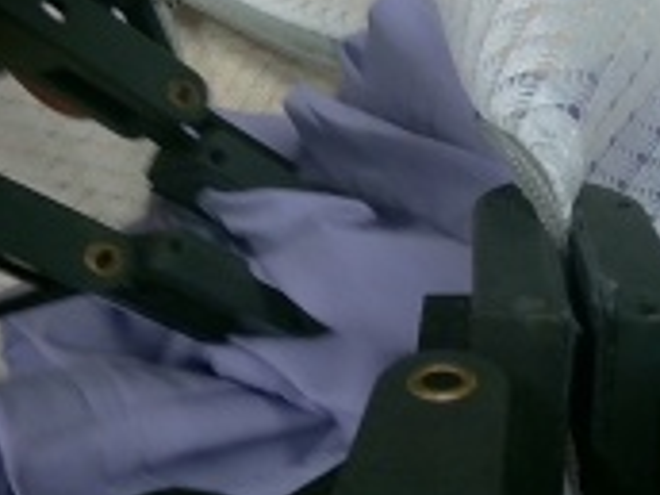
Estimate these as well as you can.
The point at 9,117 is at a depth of 238 millimetres.
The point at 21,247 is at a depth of 138 millimetres.
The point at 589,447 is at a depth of 77 millimetres.
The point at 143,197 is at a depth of 227 millimetres.
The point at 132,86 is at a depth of 152 millimetres.
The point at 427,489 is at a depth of 59 millimetres.
